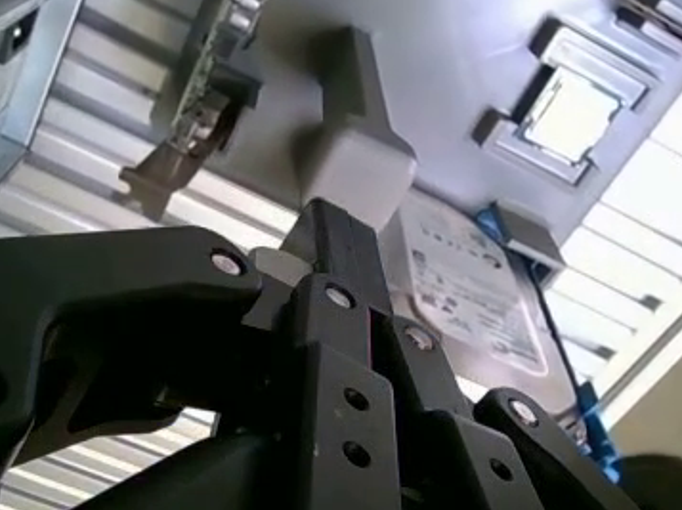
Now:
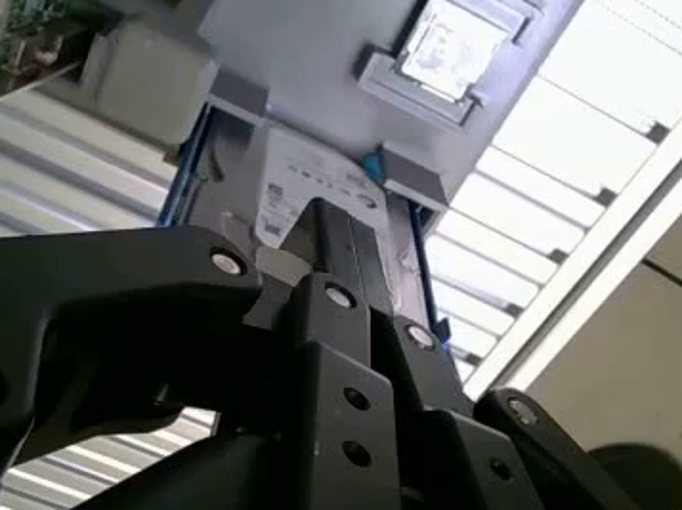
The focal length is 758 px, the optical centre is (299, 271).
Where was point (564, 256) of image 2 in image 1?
[658, 303]
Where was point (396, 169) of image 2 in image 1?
[514, 228]
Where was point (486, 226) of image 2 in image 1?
[589, 277]
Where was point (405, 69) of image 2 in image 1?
[528, 135]
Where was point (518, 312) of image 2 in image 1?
[610, 354]
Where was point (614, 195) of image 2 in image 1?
out of view
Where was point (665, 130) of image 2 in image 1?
out of view
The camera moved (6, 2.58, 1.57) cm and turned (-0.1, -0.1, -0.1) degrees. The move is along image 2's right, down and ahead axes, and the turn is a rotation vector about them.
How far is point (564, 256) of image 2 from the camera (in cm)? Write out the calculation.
Same point in image 1: (658, 303)
Lens distortion: small
Corrected for the turn = (658, 303) rotated by (0.1, 0.1, 0.1) degrees = (660, 302)
Disparity in x = 660 − 564 = 96 px
Pixels from centre = 660 − 299 = 361 px
Depth = (focal length × move right − pixels from centre × move ahead) ÷ disparity = (758 × 6 − 361 × 1.57) ÷ 96 = (4548 − 566.77) ÷ 96 = 3981.23 ÷ 96 = 41.5 cm
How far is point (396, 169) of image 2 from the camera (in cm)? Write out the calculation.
Same point in image 1: (514, 228)
Lens distortion: small
Corrected for the turn = (514, 228) rotated by (0.1, 0.1, 0.1) degrees = (516, 227)
Disparity in x = 516 − 396 = 120 px
Pixels from centre = 516 − 299 = 217 px
Depth = (focal length × move right − pixels from centre × move ahead) ÷ disparity = (758 × 6 − 217 × 1.57) ÷ 120 = (4548 − 340.69) ÷ 120 = 4207.31 ÷ 120 = 35.1 cm
